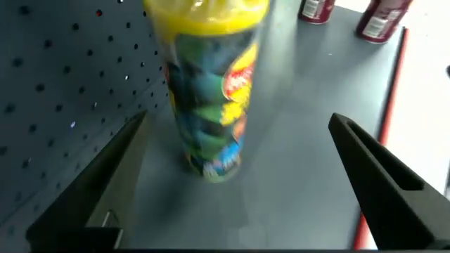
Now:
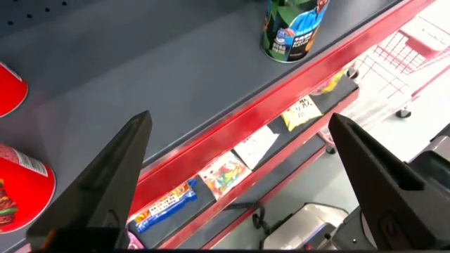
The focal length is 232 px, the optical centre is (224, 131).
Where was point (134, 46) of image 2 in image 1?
out of view
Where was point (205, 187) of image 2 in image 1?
out of view
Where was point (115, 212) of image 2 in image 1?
on the gripper
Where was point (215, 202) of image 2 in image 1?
out of view
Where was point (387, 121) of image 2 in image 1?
hidden
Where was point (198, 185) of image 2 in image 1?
out of view
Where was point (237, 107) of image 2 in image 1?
out of view
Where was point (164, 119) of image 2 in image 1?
out of view
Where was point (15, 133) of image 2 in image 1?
out of view
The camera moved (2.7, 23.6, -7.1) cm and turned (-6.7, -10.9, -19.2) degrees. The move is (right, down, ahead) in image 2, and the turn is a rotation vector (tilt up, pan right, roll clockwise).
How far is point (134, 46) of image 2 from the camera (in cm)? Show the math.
Match in image 1: out of view, so can't triangulate
Depth ≈ 31.6 cm
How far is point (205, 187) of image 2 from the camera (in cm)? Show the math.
Match in image 1: out of view, so can't triangulate
Depth ≈ 62.3 cm
